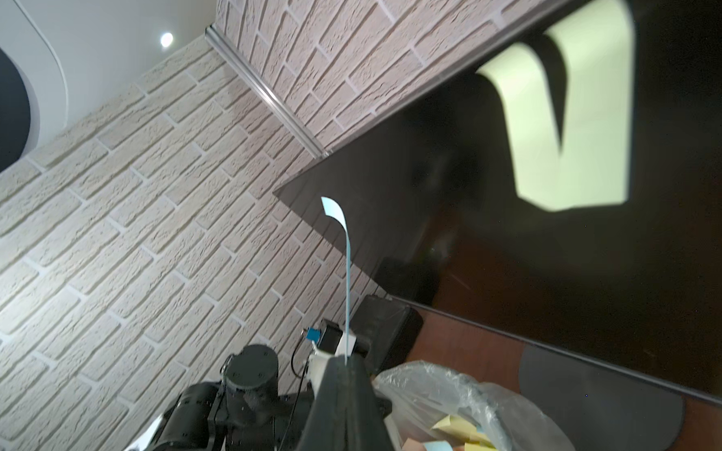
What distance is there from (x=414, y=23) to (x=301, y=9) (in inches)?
10.48

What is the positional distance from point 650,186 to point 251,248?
0.81 metres

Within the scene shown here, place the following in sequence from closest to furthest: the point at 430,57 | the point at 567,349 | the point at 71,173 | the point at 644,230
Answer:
the point at 644,230 < the point at 567,349 < the point at 430,57 < the point at 71,173

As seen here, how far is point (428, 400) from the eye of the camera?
0.39m

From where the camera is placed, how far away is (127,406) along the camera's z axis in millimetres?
652

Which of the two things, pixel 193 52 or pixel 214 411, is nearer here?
pixel 214 411

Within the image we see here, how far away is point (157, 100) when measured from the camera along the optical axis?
2.298 ft

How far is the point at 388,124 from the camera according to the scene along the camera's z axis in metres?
0.21

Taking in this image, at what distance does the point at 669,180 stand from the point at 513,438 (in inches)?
5.39

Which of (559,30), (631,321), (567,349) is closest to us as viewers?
(559,30)

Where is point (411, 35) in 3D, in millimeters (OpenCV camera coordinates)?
(89, -317, 486)

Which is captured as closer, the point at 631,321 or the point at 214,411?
the point at 214,411

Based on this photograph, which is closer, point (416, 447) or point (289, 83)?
point (416, 447)

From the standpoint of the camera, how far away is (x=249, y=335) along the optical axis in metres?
0.79

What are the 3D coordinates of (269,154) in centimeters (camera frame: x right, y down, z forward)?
(-29.0, -20.7, 84.2)

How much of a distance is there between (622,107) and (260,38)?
79.9cm

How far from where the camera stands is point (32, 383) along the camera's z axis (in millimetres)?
571

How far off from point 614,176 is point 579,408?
1.451 feet

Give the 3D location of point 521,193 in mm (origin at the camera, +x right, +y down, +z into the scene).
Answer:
(110, -21, 193)

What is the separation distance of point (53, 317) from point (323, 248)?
665mm

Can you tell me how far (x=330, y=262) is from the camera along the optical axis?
36.61 inches

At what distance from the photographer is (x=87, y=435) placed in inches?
24.29

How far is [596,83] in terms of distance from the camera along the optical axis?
4.79 inches
